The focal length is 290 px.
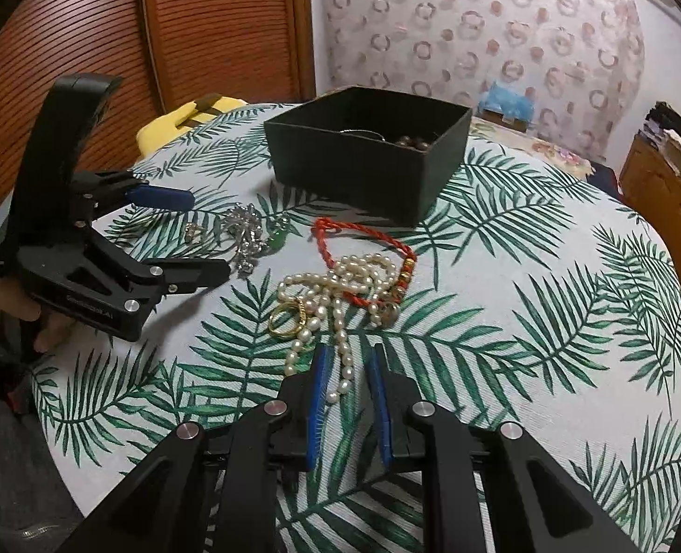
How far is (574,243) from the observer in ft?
0.56

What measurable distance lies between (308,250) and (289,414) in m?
0.12

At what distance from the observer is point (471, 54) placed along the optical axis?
1336mm

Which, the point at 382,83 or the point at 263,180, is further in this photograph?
the point at 382,83

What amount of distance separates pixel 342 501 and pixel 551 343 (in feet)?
0.43

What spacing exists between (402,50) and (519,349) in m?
2.20

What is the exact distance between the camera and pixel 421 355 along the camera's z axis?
5.06 inches

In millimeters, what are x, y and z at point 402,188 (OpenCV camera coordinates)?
(37, -54, 166)

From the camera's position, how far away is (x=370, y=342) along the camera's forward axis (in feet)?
0.44

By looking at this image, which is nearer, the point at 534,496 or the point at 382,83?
the point at 534,496

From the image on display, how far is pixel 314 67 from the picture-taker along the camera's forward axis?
187.2 cm

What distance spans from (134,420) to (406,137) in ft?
1.01

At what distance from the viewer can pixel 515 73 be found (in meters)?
1.27

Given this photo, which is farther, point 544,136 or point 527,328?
point 544,136

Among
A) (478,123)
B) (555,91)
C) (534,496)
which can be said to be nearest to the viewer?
(534,496)

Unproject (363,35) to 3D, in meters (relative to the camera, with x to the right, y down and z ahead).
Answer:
(0.150, -1.785, 1.563)

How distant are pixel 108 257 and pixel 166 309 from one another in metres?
0.06

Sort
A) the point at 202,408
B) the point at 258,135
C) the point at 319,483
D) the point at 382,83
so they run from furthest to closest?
the point at 382,83 → the point at 258,135 → the point at 202,408 → the point at 319,483

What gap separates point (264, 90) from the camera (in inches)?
40.85

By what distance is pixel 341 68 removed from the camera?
1851 mm

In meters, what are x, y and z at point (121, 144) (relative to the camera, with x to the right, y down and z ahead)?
(-0.694, -0.420, 0.639)

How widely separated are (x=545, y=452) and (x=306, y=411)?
7.1cm

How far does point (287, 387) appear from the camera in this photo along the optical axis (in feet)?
0.30
